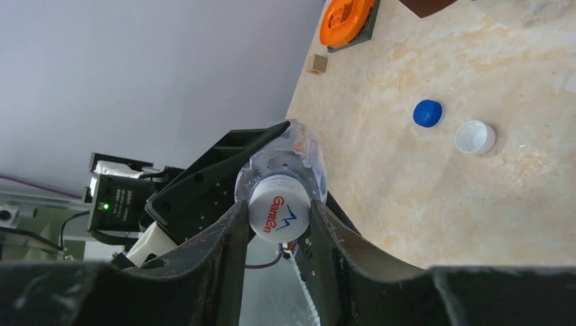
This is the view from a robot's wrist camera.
> If the gripper moved right, as seen from its wrist camera, would that carry it toward the dark blue cap at x=427, y=113?
A: no B: yes
B
> If the arm reached for the image centre instead of the dark blue cap at x=427, y=113, which way would it need to shift to reach the dark blue cap at x=427, y=113, right or left?
A: right B: left
A
> Would it be accurate to say the white cap at x=278, y=216 is farther from the camera than the dark blue cap at x=427, y=113?
A: no B: yes
A
> With one ping from a sonar on the camera, would it pick up the echo off the dark blue cap at x=427, y=113 before the one off the white cap at x=278, y=216?
A: yes B: no
B
